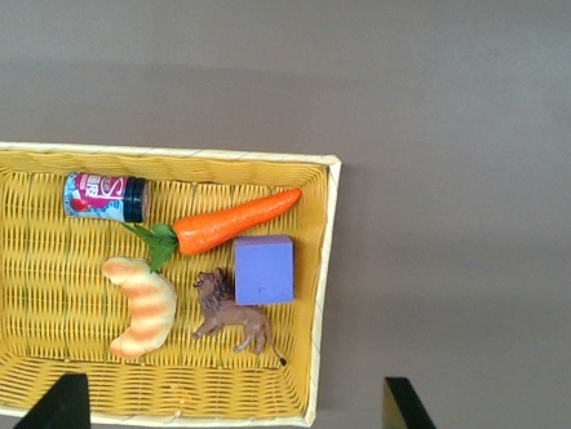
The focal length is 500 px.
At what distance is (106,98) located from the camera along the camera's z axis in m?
0.525

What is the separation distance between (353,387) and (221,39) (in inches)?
16.61

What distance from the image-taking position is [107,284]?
0.558m

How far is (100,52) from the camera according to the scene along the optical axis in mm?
516

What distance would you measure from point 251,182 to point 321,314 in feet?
0.518

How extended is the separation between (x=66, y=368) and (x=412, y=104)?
1.590ft

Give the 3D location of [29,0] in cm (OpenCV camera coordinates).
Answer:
(-26.5, -22.1, 50.3)

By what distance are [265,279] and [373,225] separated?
5.64 inches

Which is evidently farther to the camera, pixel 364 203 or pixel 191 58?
pixel 364 203

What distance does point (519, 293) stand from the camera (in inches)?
23.14

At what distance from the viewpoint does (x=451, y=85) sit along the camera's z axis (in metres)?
0.544

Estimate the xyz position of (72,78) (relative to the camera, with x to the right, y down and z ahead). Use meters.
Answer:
(-0.225, -0.144, 0.519)

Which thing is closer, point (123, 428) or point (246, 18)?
point (246, 18)

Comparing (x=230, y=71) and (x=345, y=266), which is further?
(x=345, y=266)

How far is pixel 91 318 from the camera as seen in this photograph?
56.3cm

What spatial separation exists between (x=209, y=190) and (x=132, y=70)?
151mm

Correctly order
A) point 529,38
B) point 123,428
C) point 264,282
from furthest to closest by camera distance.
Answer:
point 123,428 → point 529,38 → point 264,282

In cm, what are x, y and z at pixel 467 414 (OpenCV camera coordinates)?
(21.9, 24.1, 60.9)

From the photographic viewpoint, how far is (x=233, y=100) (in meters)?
0.533

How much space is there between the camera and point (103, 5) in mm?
508

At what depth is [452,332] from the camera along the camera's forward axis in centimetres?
59.1

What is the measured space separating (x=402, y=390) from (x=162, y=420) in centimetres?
43.9

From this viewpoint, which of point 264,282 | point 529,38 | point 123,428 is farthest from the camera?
point 123,428
